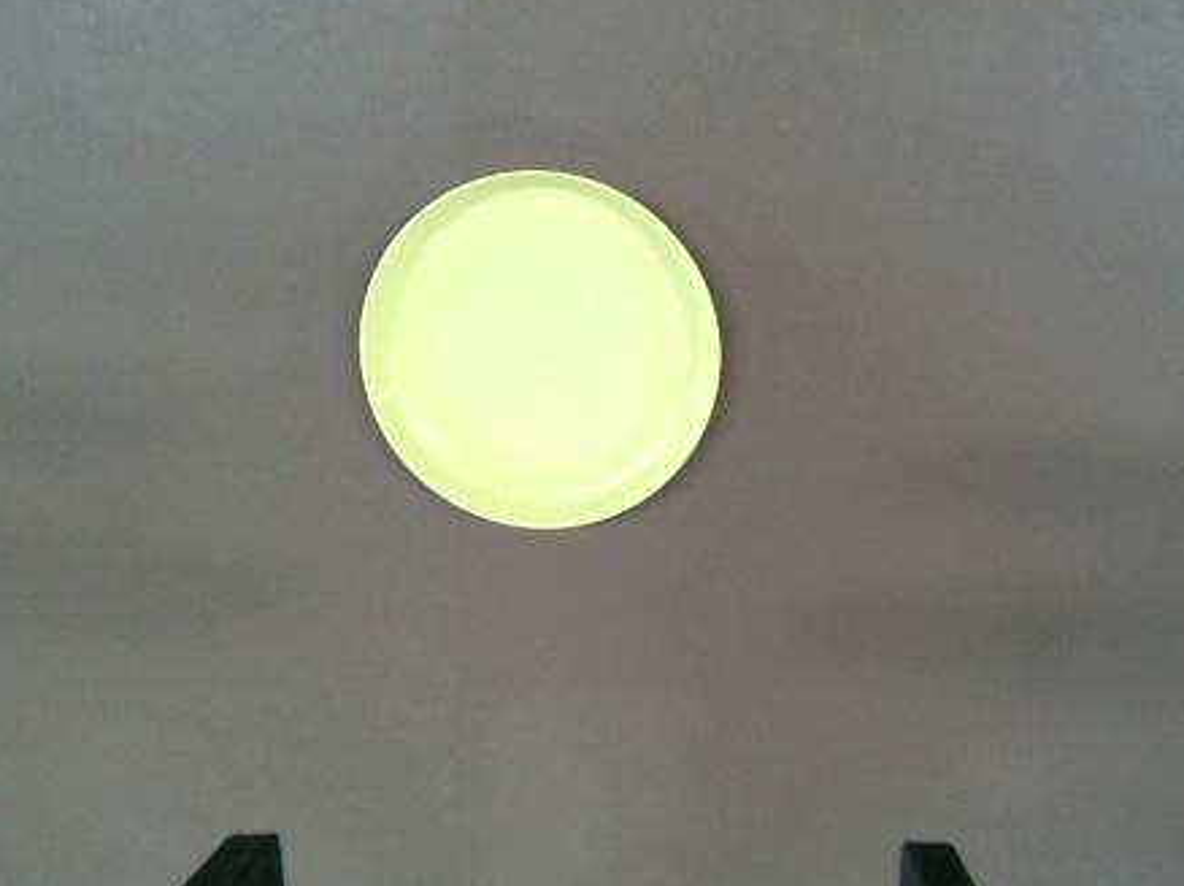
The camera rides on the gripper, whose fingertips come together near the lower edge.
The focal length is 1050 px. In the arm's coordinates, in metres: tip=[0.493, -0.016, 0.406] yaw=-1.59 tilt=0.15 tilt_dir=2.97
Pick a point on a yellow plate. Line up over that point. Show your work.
Yellow plate: pixel (536, 328)
Where the gripper would land: (661, 396)
Offset right in the picture ≈ -0.065 m
Offset up in the picture ≈ 0.037 m
Picture right, in the arm's axes = (cos(yaw), sin(yaw)) = (cos(-1.59), sin(-1.59)) = (-0.019, -1.000)
Picture up, in the arm's axes = (-sin(yaw), cos(yaw)) = (1.000, -0.019)
Move = offset right × picture right + offset up × picture up = -0.065 × (-0.019, -1.000) + 0.037 × (1.000, -0.019) = (0.038, 0.064) m
New position = tip + move = (0.493, -0.016) + (0.038, 0.064) = (0.531, 0.048) m
Length of the move = √(0.038² + 0.064²) = 0.074 m
Lined up already (within 0.02 m)? 0.074 ≥ 0.02, so no
